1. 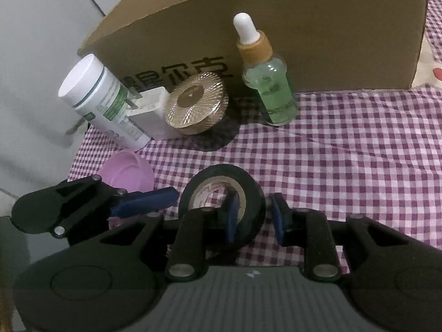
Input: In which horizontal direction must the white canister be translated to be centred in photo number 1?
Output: Right
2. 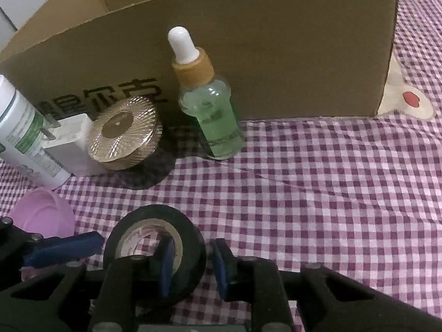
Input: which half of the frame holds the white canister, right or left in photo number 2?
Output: Left
